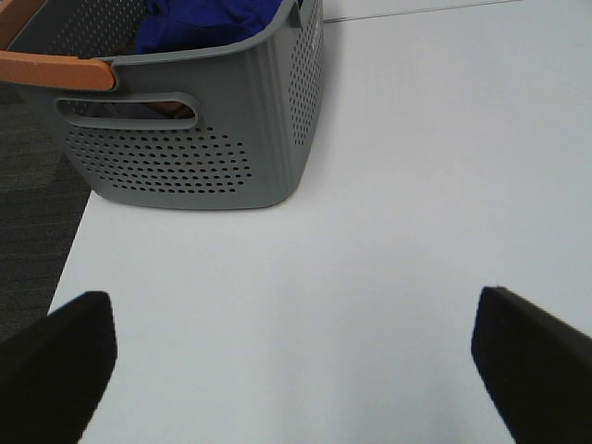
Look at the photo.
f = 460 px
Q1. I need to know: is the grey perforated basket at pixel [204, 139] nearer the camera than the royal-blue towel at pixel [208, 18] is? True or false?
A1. true

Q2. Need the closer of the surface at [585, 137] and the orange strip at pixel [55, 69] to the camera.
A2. orange strip at pixel [55, 69]

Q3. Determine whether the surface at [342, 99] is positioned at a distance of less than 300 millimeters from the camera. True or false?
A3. false

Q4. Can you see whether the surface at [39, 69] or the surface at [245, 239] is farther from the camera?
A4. surface at [245, 239]

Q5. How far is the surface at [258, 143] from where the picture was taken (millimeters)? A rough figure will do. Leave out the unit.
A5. 396

